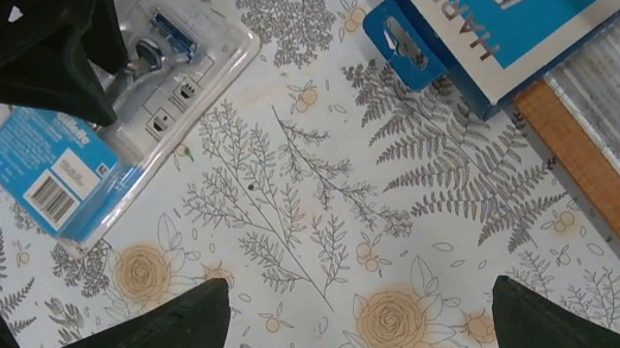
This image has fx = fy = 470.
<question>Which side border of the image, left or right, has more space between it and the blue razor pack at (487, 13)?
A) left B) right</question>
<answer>A</answer>
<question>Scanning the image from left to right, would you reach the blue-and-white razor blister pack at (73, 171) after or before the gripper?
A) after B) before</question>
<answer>B</answer>
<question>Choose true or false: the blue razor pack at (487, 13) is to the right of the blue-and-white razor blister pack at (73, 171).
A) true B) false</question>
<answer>A</answer>
